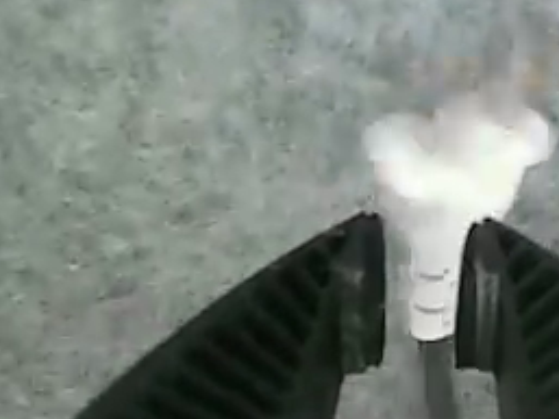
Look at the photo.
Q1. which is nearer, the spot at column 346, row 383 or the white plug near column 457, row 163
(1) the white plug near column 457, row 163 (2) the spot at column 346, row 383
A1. 1

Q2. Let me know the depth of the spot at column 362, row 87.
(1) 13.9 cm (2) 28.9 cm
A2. 1

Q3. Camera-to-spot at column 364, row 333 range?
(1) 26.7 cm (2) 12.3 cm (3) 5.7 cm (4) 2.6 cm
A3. 2

